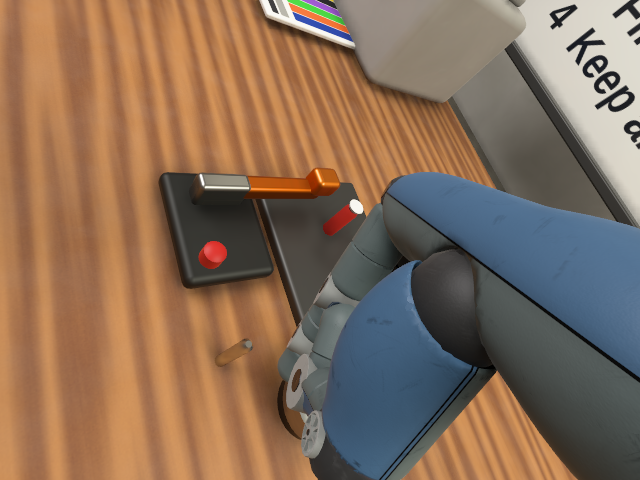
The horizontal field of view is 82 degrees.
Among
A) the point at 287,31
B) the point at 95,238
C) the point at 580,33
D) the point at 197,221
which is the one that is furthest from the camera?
the point at 580,33

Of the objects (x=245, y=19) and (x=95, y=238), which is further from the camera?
(x=245, y=19)

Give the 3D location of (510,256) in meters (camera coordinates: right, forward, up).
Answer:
(0.049, 0.096, -0.004)

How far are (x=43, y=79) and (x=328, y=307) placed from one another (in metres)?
0.569

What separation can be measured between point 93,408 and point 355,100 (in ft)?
2.908

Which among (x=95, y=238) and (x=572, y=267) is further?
(x=95, y=238)

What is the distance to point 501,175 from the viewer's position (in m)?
3.300

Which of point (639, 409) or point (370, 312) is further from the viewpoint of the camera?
point (370, 312)

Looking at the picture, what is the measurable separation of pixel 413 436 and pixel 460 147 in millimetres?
1274

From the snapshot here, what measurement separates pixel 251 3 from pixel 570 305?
1.063m

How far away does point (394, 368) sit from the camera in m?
0.114

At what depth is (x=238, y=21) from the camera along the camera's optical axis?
0.856m

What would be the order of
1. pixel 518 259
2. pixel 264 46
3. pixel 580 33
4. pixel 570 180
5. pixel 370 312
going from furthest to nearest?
pixel 570 180, pixel 580 33, pixel 264 46, pixel 370 312, pixel 518 259

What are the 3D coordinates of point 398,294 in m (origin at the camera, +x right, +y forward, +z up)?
(0.025, 0.118, -0.017)

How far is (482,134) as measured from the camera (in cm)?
340.6

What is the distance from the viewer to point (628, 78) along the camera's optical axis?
1717 mm

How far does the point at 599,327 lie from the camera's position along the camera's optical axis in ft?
0.231

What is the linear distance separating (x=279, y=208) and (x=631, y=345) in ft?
1.938

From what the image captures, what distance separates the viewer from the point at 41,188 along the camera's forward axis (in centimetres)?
45.8

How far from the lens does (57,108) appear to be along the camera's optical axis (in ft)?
1.694

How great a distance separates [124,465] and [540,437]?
2.654 ft

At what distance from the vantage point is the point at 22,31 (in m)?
0.539

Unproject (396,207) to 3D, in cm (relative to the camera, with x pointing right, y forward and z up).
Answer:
(3.5, 17.0, 1.5)
